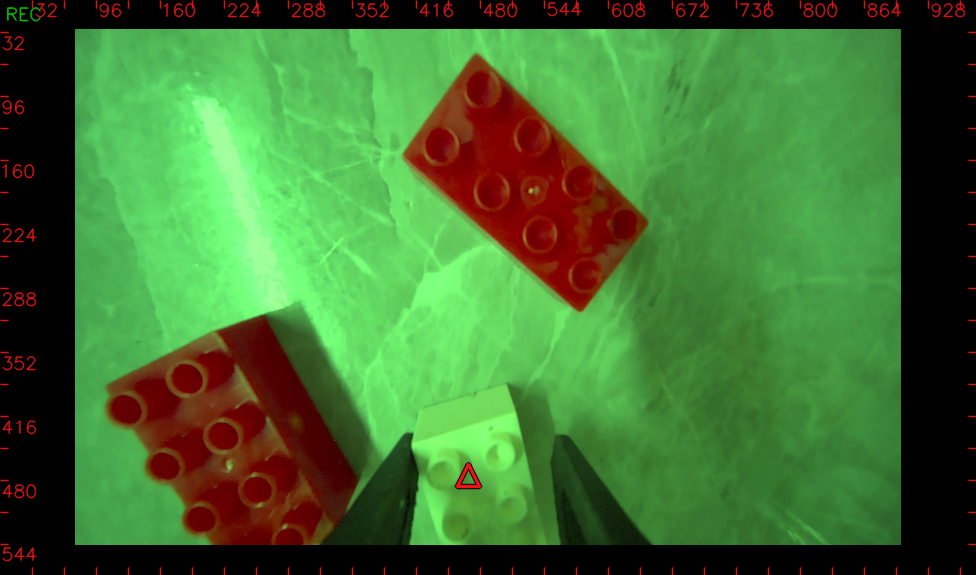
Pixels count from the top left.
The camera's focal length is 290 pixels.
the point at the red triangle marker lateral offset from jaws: Left by 5 millimeters.
